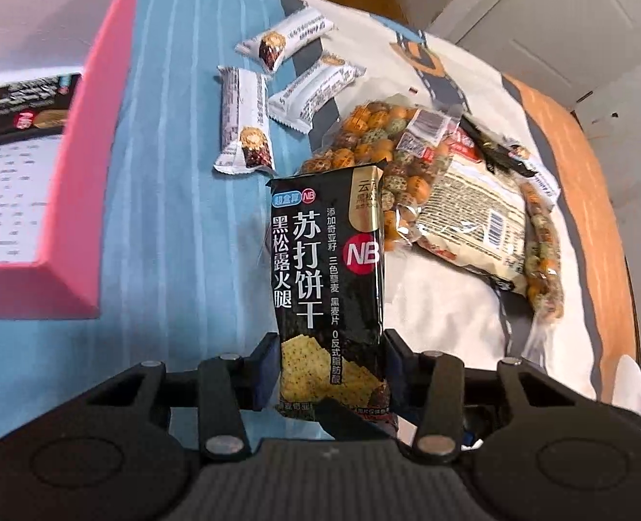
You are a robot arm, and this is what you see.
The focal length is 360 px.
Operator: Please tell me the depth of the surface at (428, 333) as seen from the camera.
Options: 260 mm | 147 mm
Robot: 260 mm
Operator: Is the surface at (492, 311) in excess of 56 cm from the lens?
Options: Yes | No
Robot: No
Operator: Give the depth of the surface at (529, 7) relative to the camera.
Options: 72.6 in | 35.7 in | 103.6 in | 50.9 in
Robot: 35.7 in
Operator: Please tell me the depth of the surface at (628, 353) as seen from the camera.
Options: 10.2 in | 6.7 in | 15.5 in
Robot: 15.5 in
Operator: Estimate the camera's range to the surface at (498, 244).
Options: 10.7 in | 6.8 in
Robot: 10.7 in
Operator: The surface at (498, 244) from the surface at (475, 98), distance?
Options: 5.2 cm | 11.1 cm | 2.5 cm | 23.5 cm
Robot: 23.5 cm
